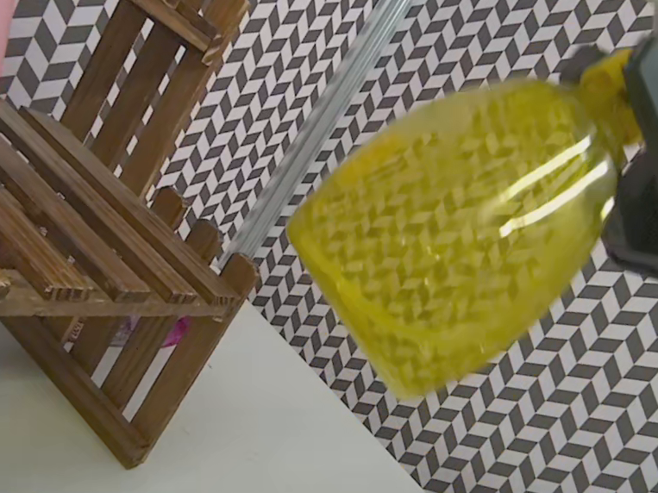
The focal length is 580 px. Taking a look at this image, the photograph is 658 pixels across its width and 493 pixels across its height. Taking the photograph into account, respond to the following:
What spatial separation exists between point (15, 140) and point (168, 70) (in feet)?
0.36

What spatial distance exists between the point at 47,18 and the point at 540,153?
0.55m

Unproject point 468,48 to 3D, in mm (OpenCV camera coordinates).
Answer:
(194, -254, 844)

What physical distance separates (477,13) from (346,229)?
738mm

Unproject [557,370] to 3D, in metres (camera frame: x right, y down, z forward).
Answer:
(0.282, 0.147, 0.726)

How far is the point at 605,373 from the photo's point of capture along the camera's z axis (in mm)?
704

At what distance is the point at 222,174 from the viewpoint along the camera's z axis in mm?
831

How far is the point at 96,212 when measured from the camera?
32.2 cm

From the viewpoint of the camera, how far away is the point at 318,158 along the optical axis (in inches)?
35.93

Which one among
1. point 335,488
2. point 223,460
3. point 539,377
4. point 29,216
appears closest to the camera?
point 29,216

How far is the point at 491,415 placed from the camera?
74.8 cm

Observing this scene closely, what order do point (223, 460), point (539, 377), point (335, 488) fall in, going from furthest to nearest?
point (539, 377) > point (335, 488) > point (223, 460)

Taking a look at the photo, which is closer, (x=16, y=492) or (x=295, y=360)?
(x=16, y=492)

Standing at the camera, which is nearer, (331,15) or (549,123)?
(549,123)

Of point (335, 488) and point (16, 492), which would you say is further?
point (335, 488)

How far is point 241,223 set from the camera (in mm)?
903

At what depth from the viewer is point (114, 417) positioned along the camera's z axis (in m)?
0.39

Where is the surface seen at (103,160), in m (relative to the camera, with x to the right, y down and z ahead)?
(-0.159, -0.055, 0.404)

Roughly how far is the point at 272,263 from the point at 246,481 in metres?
0.47

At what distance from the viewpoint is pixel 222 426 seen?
517mm

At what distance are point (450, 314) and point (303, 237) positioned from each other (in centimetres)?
5.7

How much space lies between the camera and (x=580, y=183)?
0.680 feet

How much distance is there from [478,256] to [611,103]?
79 mm
